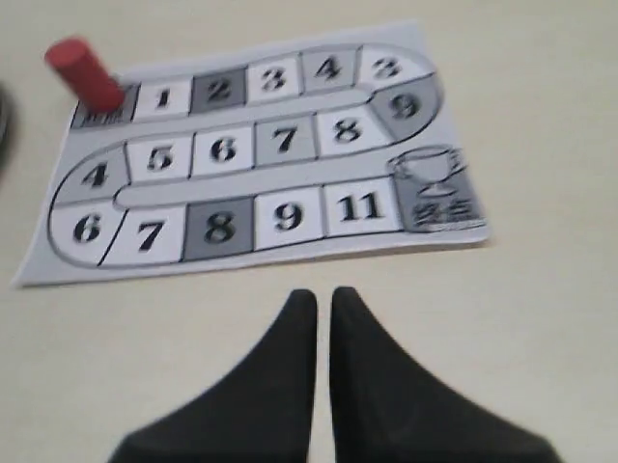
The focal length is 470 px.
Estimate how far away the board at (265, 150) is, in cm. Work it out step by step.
Physical size ≈ 29.5 cm
Edges: (54, 173), (454, 131)
Size in pixels = sqrt((454 - 54)^2 + (173 - 131)^2) = 402 px
Distance from the camera = focal length * physical size / size in pixels = 470 * 29.5 / 402 = 34.5 cm
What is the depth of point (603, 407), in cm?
22.2
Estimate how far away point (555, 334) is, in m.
0.24
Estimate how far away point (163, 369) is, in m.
0.26
